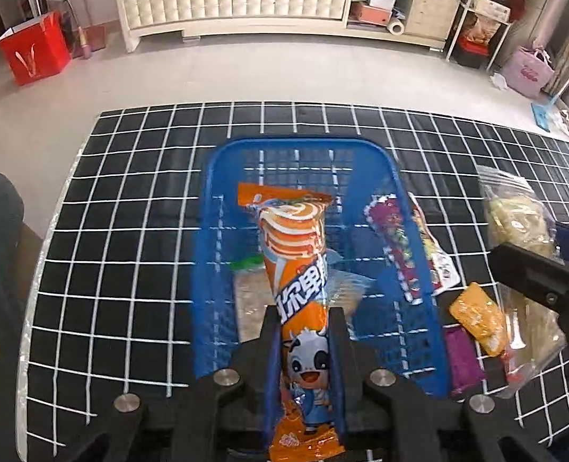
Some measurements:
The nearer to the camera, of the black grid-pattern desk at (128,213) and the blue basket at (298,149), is the blue basket.
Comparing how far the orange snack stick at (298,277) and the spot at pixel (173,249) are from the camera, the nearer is the orange snack stick at (298,277).
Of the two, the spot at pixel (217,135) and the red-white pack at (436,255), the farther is the spot at pixel (217,135).
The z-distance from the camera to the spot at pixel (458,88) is 53.5 inches.
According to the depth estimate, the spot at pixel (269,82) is 49.9 inches from the camera.
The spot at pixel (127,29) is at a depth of 51.0 inches.
